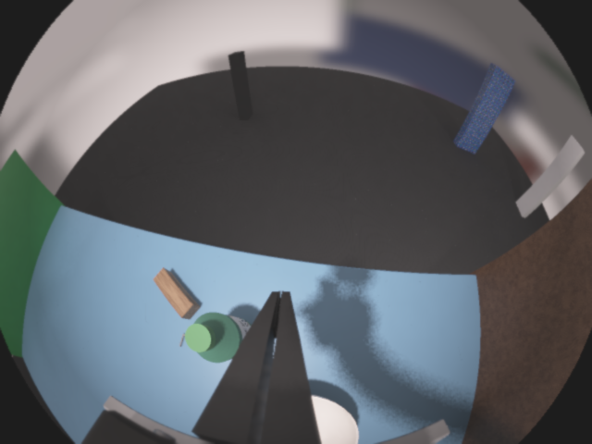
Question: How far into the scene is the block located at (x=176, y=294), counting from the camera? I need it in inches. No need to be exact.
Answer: 11 in.

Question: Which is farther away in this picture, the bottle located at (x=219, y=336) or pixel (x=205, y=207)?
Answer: Pixel (x=205, y=207).

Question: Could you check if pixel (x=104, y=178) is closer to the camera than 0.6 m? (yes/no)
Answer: No.

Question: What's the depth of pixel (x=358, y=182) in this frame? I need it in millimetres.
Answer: 1425 mm.

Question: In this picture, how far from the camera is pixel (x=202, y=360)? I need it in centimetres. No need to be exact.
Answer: 25 cm.

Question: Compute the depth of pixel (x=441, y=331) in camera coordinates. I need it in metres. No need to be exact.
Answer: 0.26 m.

